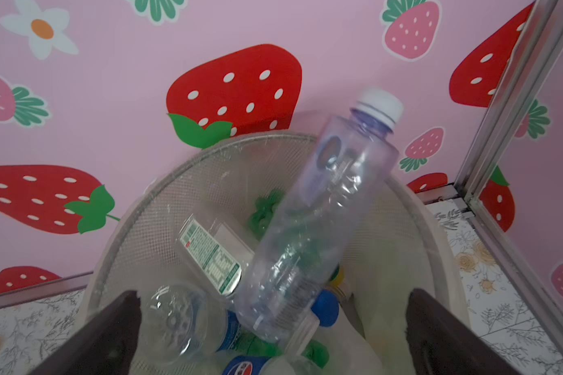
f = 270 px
How do I reposition the tool tip sideways and up or down so it's aimed at the blue label @ column 241, row 373?
I'd say 26 millimeters to the left and 148 millimeters down.
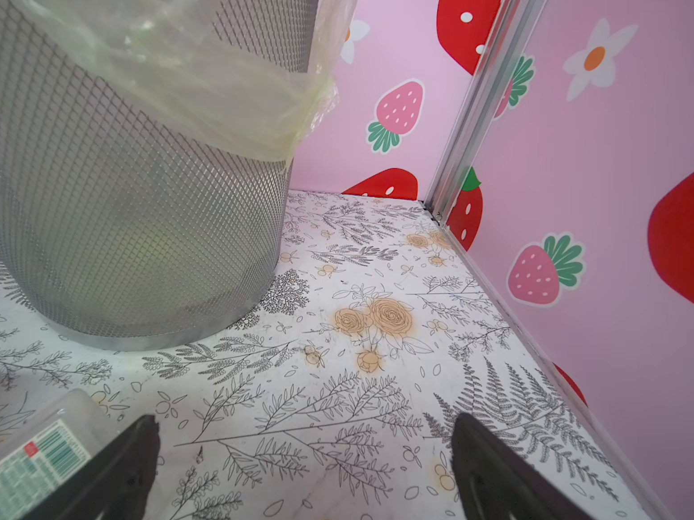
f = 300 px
How do I reposition the tool tip sideways and up or down so it's aimed at the green-printed label @ column 19, row 481?
I'd say 148 millimeters to the left and 75 millimeters down.
